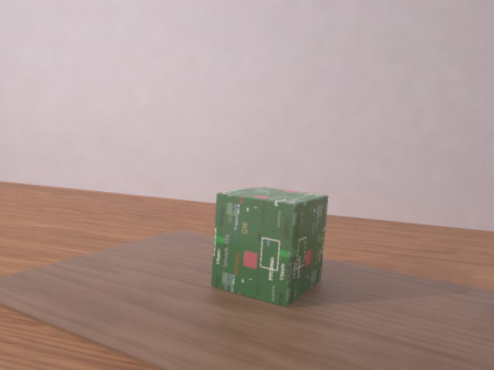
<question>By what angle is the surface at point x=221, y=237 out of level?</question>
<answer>90°.</answer>
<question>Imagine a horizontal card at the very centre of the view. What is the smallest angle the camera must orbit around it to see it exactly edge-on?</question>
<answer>6°.</answer>
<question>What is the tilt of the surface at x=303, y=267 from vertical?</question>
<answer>0°.</answer>
